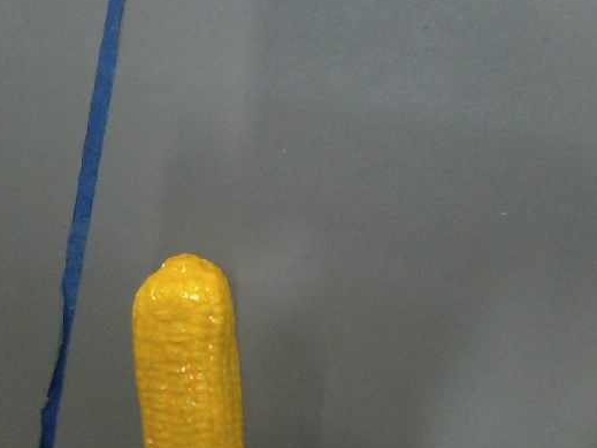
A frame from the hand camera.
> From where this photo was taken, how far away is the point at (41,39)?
About 26.2 centimeters.
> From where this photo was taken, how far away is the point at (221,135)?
About 25.7 centimeters.
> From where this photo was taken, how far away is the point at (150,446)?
About 23.3 centimeters.
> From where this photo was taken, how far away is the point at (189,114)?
About 25.8 centimeters.
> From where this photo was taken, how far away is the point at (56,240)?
About 26.8 centimeters.
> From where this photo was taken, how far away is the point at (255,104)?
About 25.5 centimeters.
